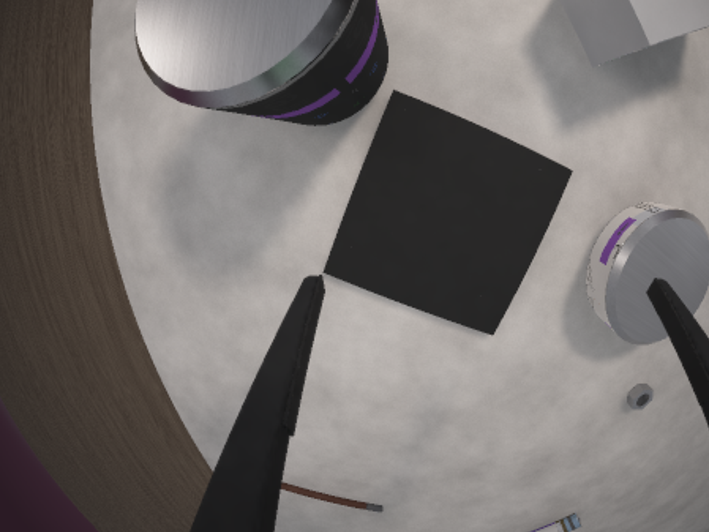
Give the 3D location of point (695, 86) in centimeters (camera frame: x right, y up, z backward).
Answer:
(21.6, 11.0, -13.2)

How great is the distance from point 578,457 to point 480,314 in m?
0.183

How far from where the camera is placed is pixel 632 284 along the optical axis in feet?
0.490

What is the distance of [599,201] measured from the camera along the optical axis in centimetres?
17.1

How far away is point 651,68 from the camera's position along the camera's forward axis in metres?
0.137

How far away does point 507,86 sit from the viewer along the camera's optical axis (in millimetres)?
160

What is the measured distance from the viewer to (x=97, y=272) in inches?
57.13

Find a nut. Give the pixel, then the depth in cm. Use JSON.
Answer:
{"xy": [637, 392], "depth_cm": 20.0}

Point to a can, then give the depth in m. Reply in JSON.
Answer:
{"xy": [264, 8], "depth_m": 0.071}

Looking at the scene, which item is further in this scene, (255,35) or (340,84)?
(340,84)

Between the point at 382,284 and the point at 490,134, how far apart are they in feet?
0.329

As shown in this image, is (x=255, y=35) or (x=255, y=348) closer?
(x=255, y=35)

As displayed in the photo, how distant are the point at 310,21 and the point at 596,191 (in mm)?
181

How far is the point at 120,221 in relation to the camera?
226 millimetres

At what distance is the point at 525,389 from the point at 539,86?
195mm

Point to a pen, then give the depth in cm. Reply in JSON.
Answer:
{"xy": [330, 498], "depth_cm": 27.8}

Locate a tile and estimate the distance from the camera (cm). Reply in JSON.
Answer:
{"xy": [446, 215], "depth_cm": 18.2}

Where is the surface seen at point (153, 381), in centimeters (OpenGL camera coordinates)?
(-103.6, -60.5, -159.8)

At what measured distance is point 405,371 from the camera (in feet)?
0.737

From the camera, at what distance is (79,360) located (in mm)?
1712
